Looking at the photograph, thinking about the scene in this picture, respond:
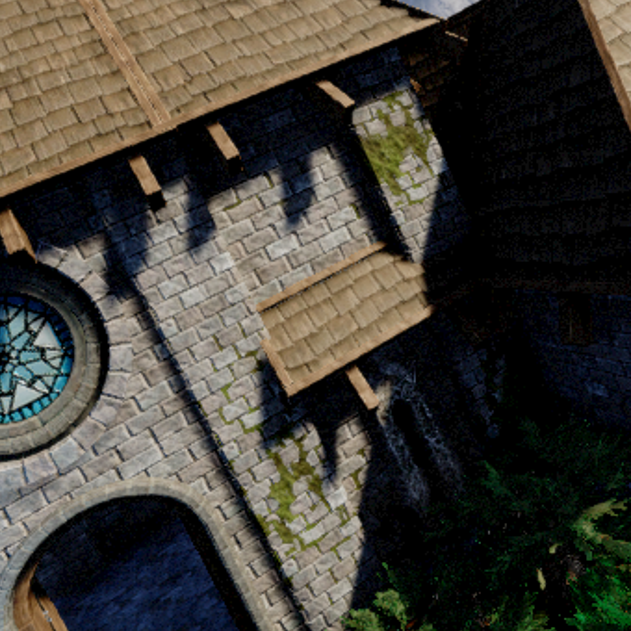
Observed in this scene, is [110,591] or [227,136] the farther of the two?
[110,591]

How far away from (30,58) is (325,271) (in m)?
3.98

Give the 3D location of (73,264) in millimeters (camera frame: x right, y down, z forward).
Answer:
(-2442, -563, 6123)

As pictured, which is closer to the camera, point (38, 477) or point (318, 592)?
point (38, 477)

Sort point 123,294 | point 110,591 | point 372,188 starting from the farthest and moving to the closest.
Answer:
1. point 110,591
2. point 372,188
3. point 123,294

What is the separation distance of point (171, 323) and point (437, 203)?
134 inches

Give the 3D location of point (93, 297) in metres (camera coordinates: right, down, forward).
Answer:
(-2.25, -0.23, 6.21)

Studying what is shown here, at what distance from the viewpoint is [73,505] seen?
629cm

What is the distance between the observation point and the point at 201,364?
6.50 meters

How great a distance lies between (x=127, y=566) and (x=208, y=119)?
873cm

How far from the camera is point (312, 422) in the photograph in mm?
7125

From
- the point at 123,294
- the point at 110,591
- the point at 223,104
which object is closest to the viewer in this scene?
the point at 223,104

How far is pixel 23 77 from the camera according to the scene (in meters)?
6.15

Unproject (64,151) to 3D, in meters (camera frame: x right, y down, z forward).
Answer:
(-2.45, -1.64, 5.77)

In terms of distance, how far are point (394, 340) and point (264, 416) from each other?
1814mm

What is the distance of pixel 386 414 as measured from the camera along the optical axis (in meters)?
7.22

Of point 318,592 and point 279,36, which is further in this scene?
point 318,592

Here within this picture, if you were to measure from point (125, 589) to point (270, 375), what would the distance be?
242 inches

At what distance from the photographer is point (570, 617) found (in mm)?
6147

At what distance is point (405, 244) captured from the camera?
7.04 m

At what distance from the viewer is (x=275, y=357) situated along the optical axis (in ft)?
21.6

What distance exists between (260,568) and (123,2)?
663 centimetres

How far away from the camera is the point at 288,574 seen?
698 cm
